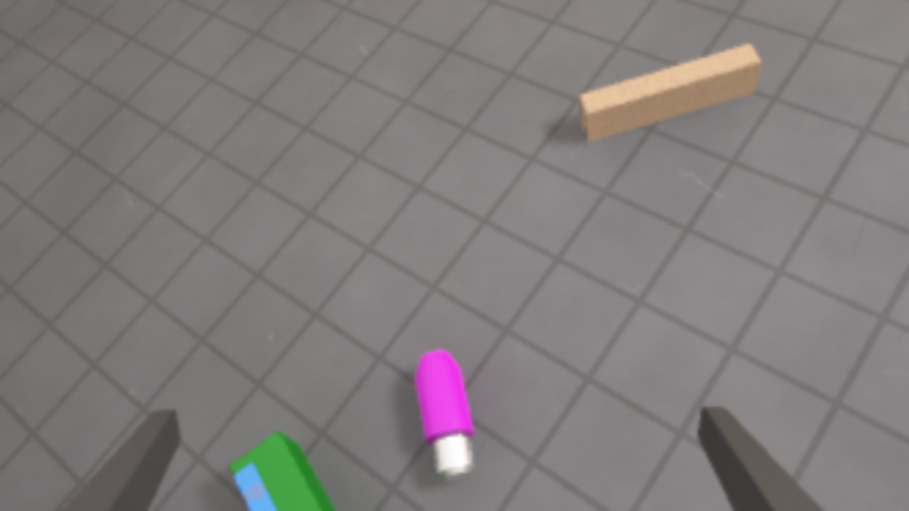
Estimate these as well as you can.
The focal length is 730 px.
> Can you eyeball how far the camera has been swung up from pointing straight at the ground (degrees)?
roughly 31 degrees
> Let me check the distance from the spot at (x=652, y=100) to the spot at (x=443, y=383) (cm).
roughly 14.4cm
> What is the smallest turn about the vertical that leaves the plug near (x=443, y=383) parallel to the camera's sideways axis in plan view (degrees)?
roughly 79 degrees
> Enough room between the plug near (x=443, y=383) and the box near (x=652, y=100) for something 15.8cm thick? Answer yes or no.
no
